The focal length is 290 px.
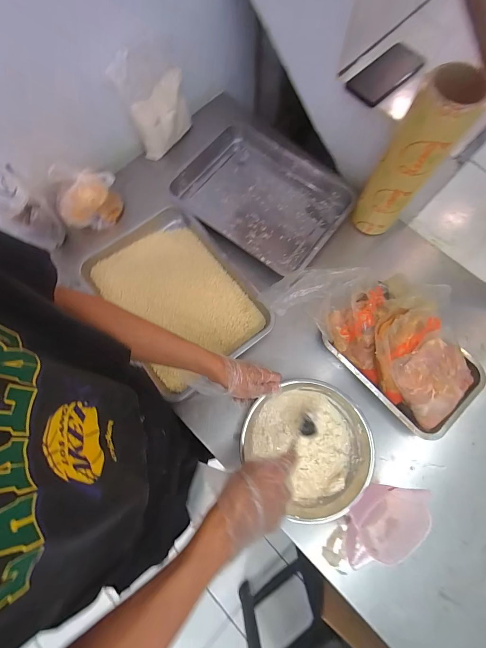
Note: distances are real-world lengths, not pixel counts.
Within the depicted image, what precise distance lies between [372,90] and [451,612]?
3.344 ft

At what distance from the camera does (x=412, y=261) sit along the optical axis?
710 mm

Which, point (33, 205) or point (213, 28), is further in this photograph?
point (213, 28)

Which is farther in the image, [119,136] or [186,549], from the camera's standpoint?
[119,136]

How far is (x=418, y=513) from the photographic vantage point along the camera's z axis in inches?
18.69

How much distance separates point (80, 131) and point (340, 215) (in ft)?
2.117

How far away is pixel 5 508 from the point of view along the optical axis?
18.8 centimetres

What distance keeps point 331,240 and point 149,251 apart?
18.29 inches

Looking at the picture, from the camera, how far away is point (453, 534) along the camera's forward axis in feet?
1.753

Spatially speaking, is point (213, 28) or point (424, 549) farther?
point (213, 28)

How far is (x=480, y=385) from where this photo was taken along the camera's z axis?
583 mm

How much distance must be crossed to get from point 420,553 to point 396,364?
34.9 centimetres

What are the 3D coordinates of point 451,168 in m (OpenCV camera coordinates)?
(0.398, -0.297, 0.547)

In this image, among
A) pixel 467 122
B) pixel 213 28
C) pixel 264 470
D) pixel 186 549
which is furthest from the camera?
pixel 213 28

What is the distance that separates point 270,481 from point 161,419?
21.4cm

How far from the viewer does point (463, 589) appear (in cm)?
51.5

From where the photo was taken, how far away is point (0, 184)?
0.555 m

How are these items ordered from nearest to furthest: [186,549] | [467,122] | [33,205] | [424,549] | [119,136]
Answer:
1. [186,549]
2. [467,122]
3. [424,549]
4. [33,205]
5. [119,136]

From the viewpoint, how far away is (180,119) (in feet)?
2.278

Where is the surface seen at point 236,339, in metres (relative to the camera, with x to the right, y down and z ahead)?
(-0.015, 0.034, 0.619)

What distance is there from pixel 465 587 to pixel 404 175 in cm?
74.9

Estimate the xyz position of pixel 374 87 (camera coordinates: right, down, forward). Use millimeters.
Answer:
(284, -509, 616)

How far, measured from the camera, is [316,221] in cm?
70.1
